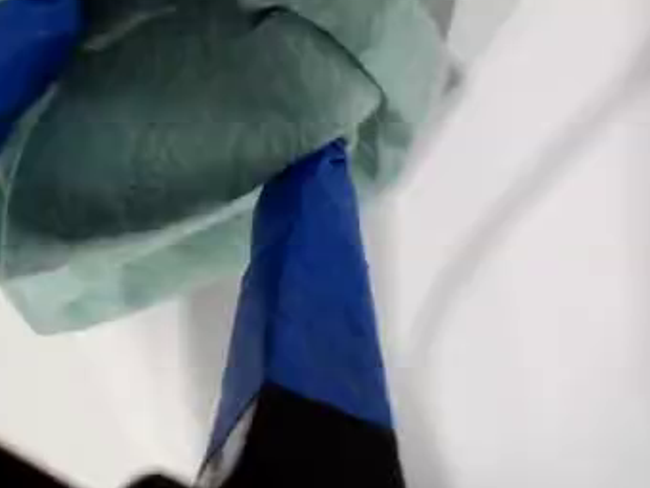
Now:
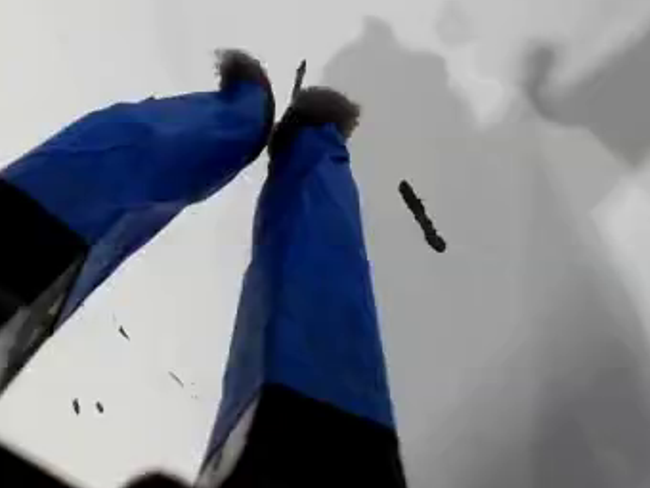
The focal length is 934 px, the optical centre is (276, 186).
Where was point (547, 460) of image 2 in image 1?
out of view
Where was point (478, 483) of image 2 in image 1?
out of view
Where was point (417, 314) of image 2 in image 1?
out of view
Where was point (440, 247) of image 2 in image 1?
out of view
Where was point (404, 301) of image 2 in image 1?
out of view
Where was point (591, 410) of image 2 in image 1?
out of view
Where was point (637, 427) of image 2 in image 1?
out of view
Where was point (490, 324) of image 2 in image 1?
out of view
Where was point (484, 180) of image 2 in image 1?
out of view
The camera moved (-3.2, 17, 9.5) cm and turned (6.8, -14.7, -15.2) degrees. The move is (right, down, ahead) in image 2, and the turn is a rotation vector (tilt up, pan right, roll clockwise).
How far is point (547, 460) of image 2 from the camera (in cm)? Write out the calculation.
In image 1: out of view, so can't triangulate
Depth ≈ 16.7 cm
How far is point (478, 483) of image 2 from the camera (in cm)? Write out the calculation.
In image 1: out of view, so can't triangulate
Depth ≈ 17.4 cm
